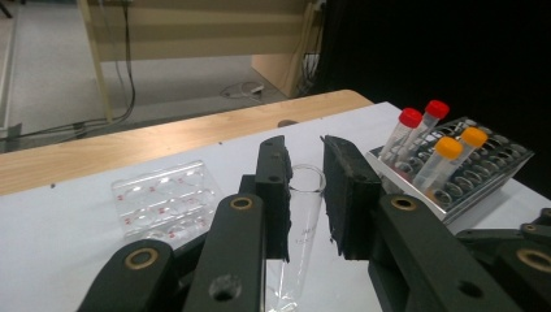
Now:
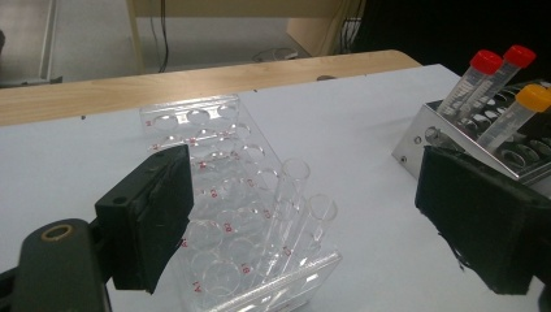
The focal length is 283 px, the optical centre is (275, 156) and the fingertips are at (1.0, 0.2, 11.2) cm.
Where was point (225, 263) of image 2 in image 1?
out of view
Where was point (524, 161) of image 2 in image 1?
[450, 198]
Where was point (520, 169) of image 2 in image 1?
[447, 206]
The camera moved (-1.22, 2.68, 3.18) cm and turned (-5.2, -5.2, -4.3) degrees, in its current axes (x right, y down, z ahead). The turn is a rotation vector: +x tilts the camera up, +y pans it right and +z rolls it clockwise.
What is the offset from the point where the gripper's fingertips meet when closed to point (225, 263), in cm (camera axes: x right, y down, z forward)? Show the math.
Same point in image 1: out of view, so can't triangulate
Depth ≈ 14.2 cm
Right of the camera = (x - centre x) * depth / focal length = (225 - 275) * 14.2 / 283 = -2.5 cm
Down from the camera = (y - centre y) * depth / focal length = (263 - 156) * 14.2 / 283 = 5.4 cm
From the fingertips = (right, down, depth) - fingertips = (-2.5, 5.4, 14.2) - (1.0, 0.2, 11.2) = (-3.5, 5.2, 3.0) cm
Between the fingers? no
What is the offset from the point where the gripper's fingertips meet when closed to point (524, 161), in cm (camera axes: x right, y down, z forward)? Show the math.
Same point in image 1: (450, 198)
Lens distortion: small
Without the rotation = (450, 198) rotated by (5.2, 5.2, 4.3) degrees = (482, 188)
Shift in x = 482 - 524 = -42 px
Pixels from centre = 482 - 275 = 207 px
Depth = (focal length * move right - pixels from centre * move ahead) / shift = (283 * (-1.22) - 207 * 3.18) / (-42) = (-345.26 - 658.26) / (-42) = -1003.52 / (-42) = 23.9 cm
Right of the camera ≈ 21.3 cm
Down from the camera ≈ 0.5 cm
From the fingertips = (right, down, depth) - fingertips = (21.3, 0.5, 23.9) - (1.0, 0.2, 11.2) = (20.3, 0.3, 12.7) cm
Between the fingers? no
